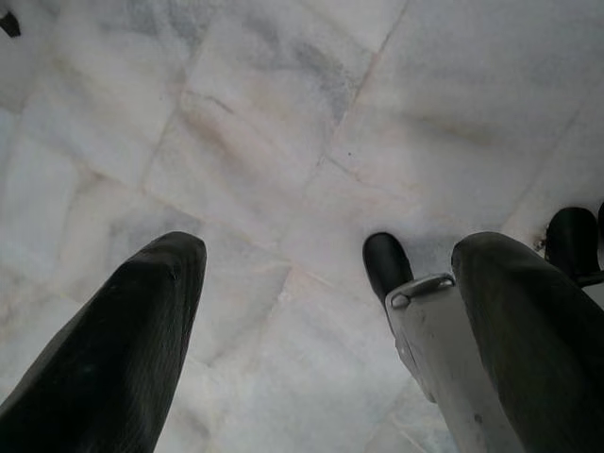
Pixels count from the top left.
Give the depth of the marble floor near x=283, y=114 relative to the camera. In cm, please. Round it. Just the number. 63
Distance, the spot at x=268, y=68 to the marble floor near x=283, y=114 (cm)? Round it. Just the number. 8
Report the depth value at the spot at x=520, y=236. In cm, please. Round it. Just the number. 59
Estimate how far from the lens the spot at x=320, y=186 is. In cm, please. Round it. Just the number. 63
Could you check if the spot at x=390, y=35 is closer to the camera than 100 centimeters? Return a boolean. True
